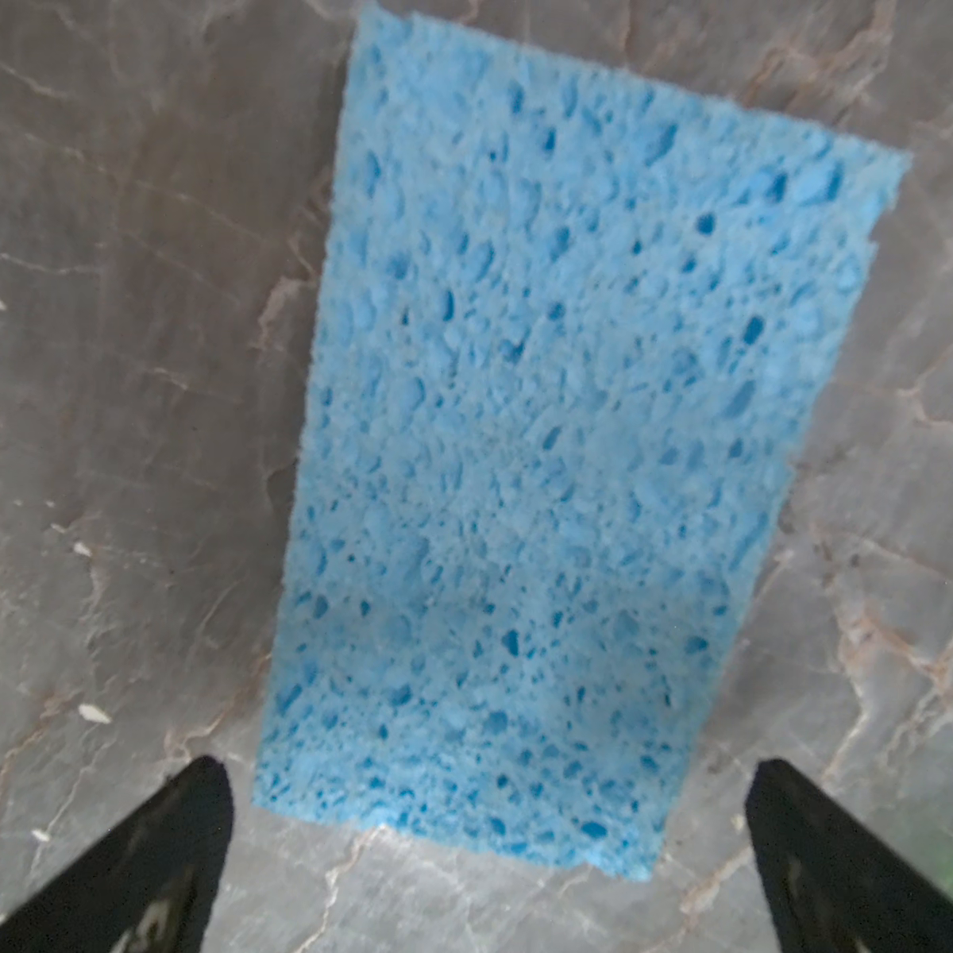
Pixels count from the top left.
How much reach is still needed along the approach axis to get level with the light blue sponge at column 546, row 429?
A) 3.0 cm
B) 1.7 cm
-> B
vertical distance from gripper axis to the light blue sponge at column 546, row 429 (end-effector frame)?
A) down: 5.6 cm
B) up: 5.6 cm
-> B
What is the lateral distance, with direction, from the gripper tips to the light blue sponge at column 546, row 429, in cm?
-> Right: 0.9 cm
